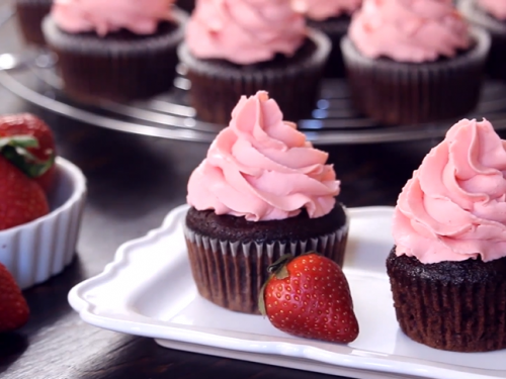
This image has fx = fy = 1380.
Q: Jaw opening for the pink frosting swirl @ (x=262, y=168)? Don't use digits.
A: Six centimetres
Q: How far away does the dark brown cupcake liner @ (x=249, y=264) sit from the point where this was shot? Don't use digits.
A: Fifty-eight centimetres
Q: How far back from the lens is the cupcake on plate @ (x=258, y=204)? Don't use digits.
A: Fifty-seven centimetres
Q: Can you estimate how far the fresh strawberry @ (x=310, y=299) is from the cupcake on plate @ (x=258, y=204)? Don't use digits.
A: Five centimetres
